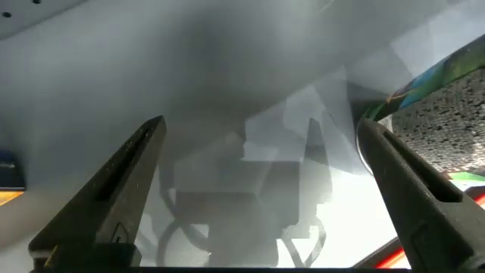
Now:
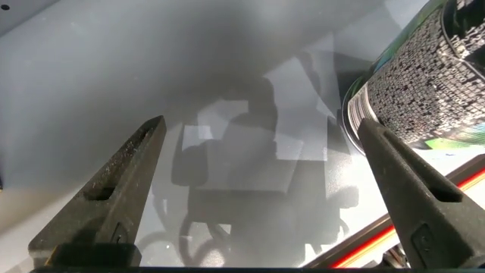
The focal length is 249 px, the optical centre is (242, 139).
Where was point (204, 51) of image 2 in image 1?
[225, 70]
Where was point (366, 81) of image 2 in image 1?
[389, 114]
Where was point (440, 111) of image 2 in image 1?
[475, 152]
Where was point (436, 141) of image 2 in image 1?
[460, 174]
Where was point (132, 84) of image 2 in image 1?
[150, 96]
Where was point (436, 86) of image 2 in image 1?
[475, 132]
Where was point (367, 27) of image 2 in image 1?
[376, 61]
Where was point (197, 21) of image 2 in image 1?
[218, 39]
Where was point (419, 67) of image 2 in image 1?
[458, 114]
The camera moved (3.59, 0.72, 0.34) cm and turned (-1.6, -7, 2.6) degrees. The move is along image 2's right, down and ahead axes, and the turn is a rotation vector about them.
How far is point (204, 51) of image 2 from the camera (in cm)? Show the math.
Same point in image 1: (225, 70)
Lens distortion: small
With the camera's turn undone = (225, 70) rotated by (1.6, 7, -2.6) degrees = (252, 63)
Disparity in x = 252 − 204 = 48 px
Pixels from centre = 252 − 242 = 10 px
Depth = (focal length × move right − pixels from centre × move ahead) / disparity = (249 × 3.59 − 10 × 0.34) / 48 = (893.91 − 3.4) / 48 = 890.51 / 48 = 18.6 cm
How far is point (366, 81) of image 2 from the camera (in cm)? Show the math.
Same point in image 1: (389, 114)
Lens distortion: small
With the camera's turn undone = (389, 114) rotated by (1.6, 7, -2.6) degrees = (432, 97)
Disparity in x = 432 − 366 = 66 px
Pixels from centre = 432 − 242 = 190 px
Depth = (focal length × move right − pixels from centre × move ahead) / disparity = (249 × 3.59 − 190 × 0.34) / 66 = (893.91 − 64.6) / 66 = 829.31 / 66 = 12.6 cm
